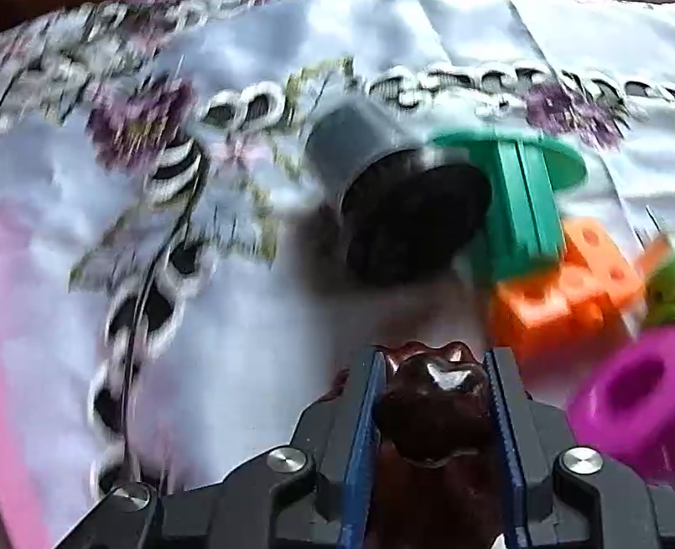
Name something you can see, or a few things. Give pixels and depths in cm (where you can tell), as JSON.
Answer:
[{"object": "orange cheese block", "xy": [562, 302], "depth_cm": 16.3}, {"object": "magenta ring", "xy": [646, 399]}, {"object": "dark brown fluted mould", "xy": [436, 428], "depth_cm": 9.9}, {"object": "white embroidered cloth", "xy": [243, 336], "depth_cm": 17.6}, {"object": "green spool", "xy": [520, 200], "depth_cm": 17.2}]

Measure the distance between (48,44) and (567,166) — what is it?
30.2 centimetres

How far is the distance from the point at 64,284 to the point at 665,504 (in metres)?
0.21

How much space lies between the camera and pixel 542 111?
0.809 feet

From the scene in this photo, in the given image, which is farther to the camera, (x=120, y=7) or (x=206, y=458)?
(x=120, y=7)

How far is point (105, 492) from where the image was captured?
0.503 feet

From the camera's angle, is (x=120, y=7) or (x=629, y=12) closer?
(x=120, y=7)

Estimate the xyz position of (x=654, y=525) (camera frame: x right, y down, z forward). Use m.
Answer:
(0.040, 0.035, 0.054)

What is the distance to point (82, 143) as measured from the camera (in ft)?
0.77

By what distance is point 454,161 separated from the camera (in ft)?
0.52

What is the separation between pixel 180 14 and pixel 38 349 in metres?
0.22

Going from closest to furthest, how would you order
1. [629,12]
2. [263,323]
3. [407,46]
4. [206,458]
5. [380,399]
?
1. [380,399]
2. [206,458]
3. [263,323]
4. [407,46]
5. [629,12]

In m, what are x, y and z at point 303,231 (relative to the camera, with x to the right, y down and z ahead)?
(-0.014, -0.017, 0.201)

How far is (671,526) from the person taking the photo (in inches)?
2.30

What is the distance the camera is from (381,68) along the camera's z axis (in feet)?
0.86

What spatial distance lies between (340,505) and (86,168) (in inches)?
8.39

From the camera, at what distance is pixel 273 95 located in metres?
0.25

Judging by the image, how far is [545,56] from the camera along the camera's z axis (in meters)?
0.27
